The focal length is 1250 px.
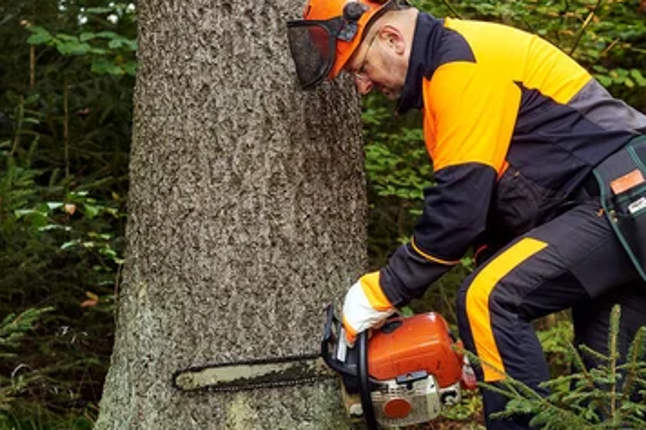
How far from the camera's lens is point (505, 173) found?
152 inches

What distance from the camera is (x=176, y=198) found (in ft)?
14.2

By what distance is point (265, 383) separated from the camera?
4264mm

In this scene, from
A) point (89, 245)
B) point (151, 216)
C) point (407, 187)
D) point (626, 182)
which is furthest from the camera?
point (407, 187)

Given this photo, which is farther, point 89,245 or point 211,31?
point 89,245

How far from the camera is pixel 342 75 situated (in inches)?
172

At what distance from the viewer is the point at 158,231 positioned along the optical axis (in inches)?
172

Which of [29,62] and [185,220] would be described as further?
[29,62]

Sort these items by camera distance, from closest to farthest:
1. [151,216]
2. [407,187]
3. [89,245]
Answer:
[151,216] → [89,245] → [407,187]

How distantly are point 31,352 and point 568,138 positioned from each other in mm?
4393

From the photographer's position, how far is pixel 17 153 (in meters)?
7.27

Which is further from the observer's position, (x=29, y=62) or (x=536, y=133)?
(x=29, y=62)

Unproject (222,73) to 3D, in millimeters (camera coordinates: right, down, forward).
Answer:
(-341, -481, 4267)

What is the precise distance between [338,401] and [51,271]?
3076 millimetres

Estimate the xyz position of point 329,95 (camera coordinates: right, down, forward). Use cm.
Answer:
(2, -42, 434)

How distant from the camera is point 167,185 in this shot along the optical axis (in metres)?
4.34

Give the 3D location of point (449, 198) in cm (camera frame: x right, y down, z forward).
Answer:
(37, -5, 370)

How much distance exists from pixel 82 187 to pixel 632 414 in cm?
429

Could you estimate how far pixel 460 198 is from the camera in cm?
369

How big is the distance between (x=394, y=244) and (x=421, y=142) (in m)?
0.81

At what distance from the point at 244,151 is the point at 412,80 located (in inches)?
28.1

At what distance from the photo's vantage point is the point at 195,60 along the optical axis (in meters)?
4.30

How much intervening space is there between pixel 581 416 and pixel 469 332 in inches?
26.4
